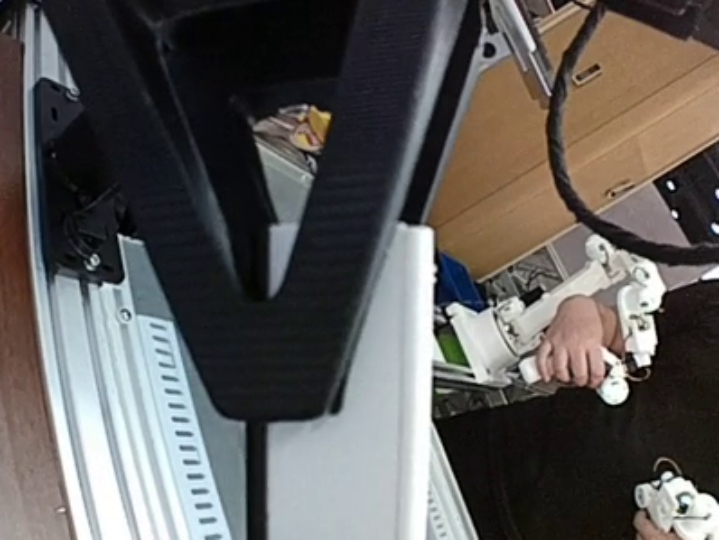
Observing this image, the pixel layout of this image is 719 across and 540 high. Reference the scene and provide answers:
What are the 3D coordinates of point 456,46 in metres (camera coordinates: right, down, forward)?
(0.019, -0.043, 0.111)

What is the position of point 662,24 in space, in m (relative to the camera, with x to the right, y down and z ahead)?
(0.058, -0.047, 0.101)

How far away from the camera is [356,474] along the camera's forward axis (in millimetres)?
74

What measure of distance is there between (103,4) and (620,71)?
2913 mm

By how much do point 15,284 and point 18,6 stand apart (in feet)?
1.051

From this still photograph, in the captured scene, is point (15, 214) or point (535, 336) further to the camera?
point (535, 336)

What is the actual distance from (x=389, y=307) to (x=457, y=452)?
103.5 centimetres

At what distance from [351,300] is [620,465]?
3.091ft

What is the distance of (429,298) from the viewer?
0.077 m

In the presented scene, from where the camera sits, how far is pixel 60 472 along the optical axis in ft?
1.036

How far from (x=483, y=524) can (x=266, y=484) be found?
994 mm

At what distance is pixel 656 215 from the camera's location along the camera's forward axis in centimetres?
385.3

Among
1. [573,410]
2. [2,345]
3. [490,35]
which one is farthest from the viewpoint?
[573,410]

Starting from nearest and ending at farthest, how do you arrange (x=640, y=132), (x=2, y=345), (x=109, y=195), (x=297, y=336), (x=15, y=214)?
(x=297, y=336), (x=2, y=345), (x=15, y=214), (x=109, y=195), (x=640, y=132)

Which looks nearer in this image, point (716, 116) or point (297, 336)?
point (297, 336)

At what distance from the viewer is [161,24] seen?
7.8cm

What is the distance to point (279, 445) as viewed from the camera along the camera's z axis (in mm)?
76

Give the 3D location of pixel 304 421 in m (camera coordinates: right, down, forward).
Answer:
(-0.007, 0.019, 0.075)

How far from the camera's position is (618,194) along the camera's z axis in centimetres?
299.3

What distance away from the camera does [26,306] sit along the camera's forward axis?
35.7 cm

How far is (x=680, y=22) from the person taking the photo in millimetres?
98

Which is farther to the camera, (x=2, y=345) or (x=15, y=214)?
(x=15, y=214)

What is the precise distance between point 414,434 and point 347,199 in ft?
0.100
